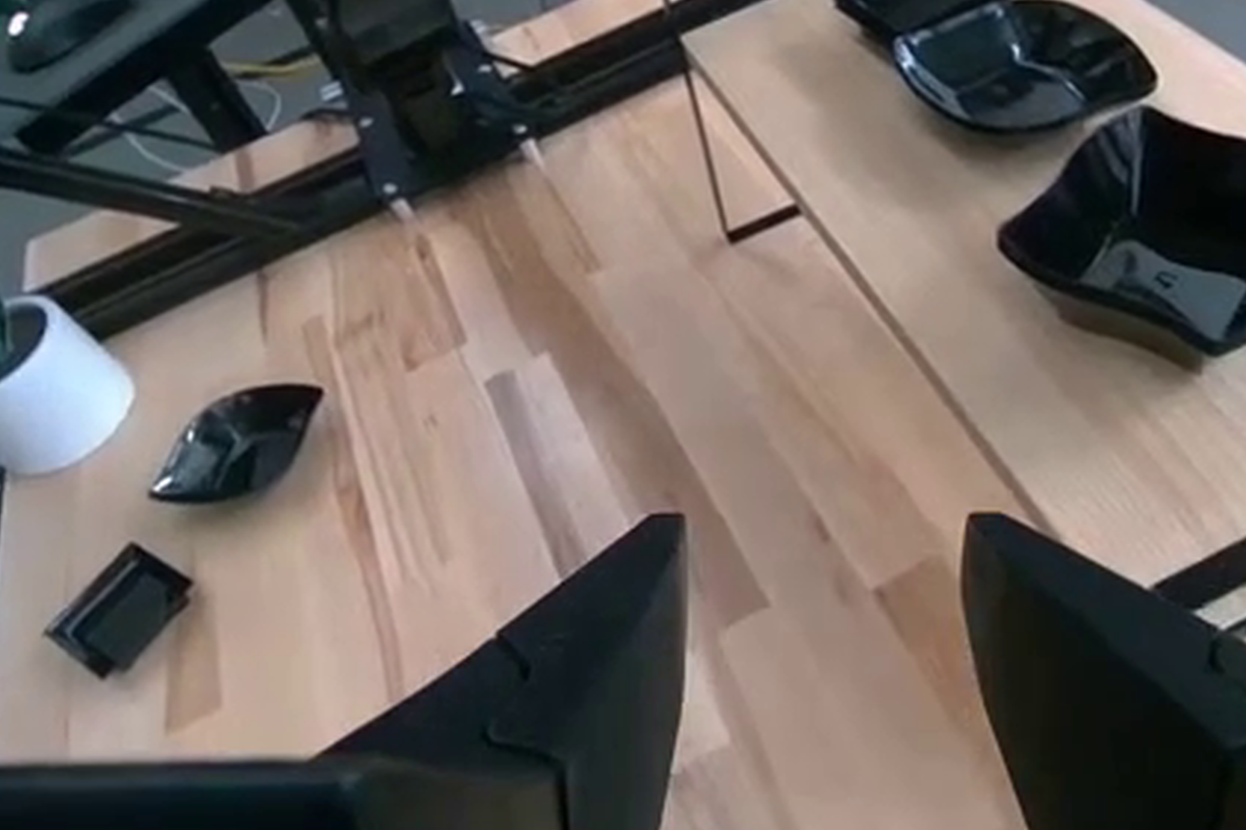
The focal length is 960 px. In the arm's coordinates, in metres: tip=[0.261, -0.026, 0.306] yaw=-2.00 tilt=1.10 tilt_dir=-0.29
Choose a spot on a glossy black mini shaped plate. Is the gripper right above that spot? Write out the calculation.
Glossy black mini shaped plate: pixel (1179, 225)
Spot straight below the gripper: below the picture
Gap right in the picture ≈ 0.107 m
Gap up in the picture ≈ 0.212 m
Picture right, in the arm's axes = (cos(yaw), sin(yaw)) = (cos(-2.00), sin(-2.00)) = (-0.416, -0.909)
Picture up, in the arm's axes = (-sin(yaw), cos(yaw)) = (0.909, -0.416)
Move = gap right × picture right + gap up × picture up = 0.107 × (-0.416, -0.909) + 0.212 × (0.909, -0.416) = (0.148, -0.185) m
Target = tip + move = (0.261, -0.026) + (0.148, -0.185) = (0.409, -0.211) m
Length of the move = √(0.148² + (-0.185)²) = 0.237 m
Lined up (within 0.02 m)? 0.237 ≥ 0.02, so no
